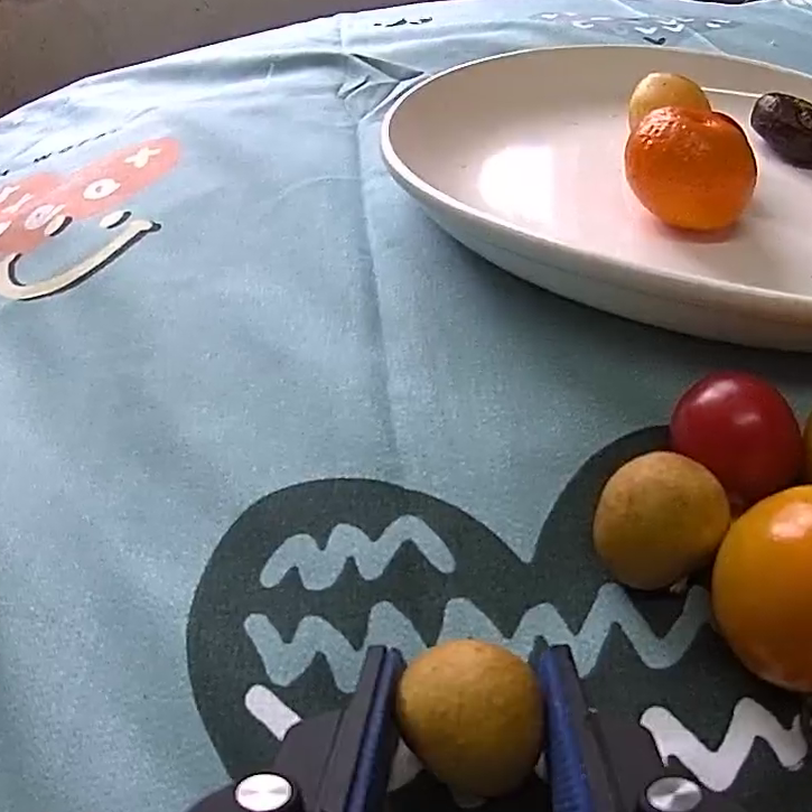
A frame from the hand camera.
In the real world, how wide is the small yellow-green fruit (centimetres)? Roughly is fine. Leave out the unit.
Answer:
2
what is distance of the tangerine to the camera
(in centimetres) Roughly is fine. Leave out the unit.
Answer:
19
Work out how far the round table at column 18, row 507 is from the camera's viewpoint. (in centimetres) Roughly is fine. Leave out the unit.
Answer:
16
